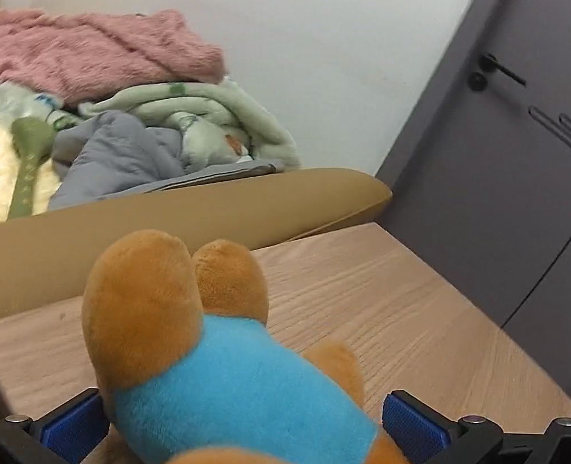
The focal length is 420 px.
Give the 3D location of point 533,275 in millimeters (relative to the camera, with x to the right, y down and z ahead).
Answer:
(685, 94, 1022)

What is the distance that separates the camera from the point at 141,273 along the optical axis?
10.6cm

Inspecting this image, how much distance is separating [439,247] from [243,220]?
85.9cm

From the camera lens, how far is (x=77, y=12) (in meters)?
1.590

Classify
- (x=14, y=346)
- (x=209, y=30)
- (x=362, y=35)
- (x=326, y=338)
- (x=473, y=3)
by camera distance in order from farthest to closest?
(x=209, y=30) > (x=362, y=35) > (x=473, y=3) > (x=326, y=338) > (x=14, y=346)

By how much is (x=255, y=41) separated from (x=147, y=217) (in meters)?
1.051

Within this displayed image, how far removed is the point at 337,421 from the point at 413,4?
1.156 meters

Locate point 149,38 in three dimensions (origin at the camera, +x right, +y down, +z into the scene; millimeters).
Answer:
(-282, -431, 824)

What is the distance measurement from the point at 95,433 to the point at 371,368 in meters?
0.206

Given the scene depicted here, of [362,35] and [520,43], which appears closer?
[520,43]

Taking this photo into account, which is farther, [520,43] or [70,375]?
[520,43]

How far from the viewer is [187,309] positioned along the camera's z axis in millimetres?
110

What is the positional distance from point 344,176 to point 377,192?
74 mm

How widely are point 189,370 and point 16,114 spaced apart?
2.699 ft

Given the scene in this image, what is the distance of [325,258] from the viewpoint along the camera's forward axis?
0.376m

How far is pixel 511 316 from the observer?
1073 mm

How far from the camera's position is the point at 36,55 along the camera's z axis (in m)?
0.849

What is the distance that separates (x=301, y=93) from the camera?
3.954 ft

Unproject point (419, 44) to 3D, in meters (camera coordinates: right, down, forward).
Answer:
(0.359, -0.504, 1.011)

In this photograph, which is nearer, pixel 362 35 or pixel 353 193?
pixel 353 193

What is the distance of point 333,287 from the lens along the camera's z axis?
33.9 centimetres

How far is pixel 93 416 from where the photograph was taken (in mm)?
104

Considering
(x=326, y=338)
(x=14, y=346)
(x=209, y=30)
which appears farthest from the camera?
(x=209, y=30)
